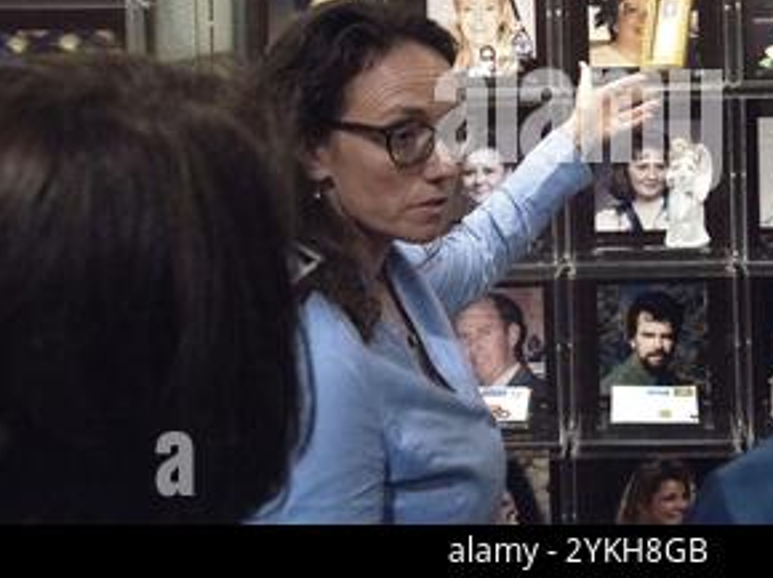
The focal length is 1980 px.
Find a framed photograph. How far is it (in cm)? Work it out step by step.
Location: (654, 358)
Edges: (651, 440), (657, 267)
Span in pixels = √((657 − 651)² + (440 − 267)²) = 173 px
Actual span ≈ 23.6 cm
Depth = focal length × actual span / span in pixels = 1980 × 23.6 / 173 = 270.1 cm
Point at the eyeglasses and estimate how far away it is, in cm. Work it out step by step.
Location: (398, 139)
Edges: (329, 123), (435, 147)
Span in pixels = √((435 − 329)² + (147 − 123)²) = 109 px
Actual span ≈ 11.8 cm
Depth = focal length × actual span / span in pixels = 1980 × 11.8 / 109 = 214.3 cm
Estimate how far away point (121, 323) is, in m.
1.564
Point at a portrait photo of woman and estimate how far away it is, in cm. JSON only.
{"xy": [486, 14], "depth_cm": 270.9}
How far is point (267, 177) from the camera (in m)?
1.626
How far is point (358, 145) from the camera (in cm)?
211.6
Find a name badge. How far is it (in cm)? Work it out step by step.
Location: (654, 406)
Edges: (611, 408), (697, 403)
Span in pixels = √((697 − 611)² + (408 − 403)²) = 86 px
Actual span ≈ 11.6 cm
Depth = focal length × actual span / span in pixels = 1980 × 11.6 / 86 = 267.1 cm
